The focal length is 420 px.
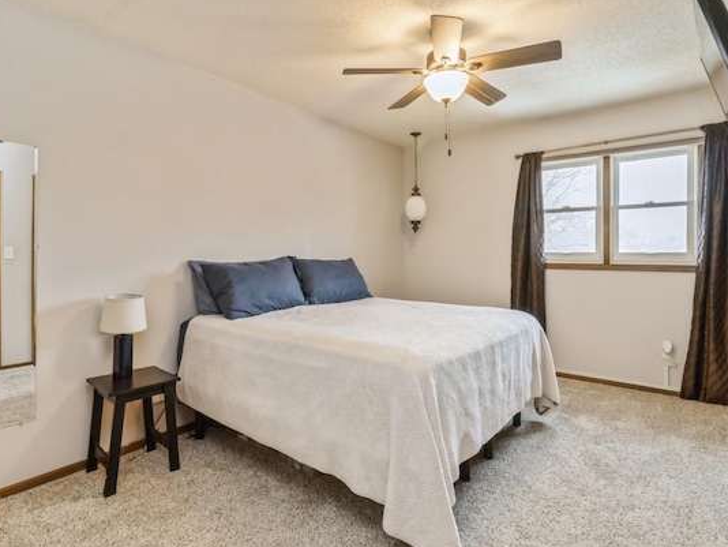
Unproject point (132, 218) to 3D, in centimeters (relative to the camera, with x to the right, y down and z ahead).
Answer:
(-140, -33, 251)

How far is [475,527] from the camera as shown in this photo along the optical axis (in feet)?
5.93

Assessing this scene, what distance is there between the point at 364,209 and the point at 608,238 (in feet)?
7.47

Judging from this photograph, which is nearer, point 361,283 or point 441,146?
point 361,283

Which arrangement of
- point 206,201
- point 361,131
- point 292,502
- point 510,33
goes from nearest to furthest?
point 292,502, point 510,33, point 206,201, point 361,131

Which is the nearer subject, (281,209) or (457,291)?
(281,209)

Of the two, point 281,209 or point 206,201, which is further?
point 281,209

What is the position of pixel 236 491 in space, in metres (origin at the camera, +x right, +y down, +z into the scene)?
(-0.64, 1.09, 2.06)

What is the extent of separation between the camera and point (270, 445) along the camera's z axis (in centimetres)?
209

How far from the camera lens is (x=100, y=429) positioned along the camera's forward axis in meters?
2.29

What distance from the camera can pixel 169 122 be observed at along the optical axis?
2.69m

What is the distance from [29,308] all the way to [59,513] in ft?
3.33

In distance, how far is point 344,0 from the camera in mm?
2082

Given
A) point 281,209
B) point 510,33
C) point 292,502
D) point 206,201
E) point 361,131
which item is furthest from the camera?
point 361,131

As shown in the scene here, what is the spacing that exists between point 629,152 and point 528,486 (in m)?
2.94

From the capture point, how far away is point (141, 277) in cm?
256

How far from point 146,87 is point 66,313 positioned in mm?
1419

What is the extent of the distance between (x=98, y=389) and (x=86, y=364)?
0.29 metres

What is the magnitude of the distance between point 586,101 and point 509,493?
3.08 m

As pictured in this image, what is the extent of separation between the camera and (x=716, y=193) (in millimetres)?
3171

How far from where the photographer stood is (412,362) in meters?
1.67

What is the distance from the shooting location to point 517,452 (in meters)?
2.47

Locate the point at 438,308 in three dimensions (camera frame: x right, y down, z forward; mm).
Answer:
(523, 252, 2974)
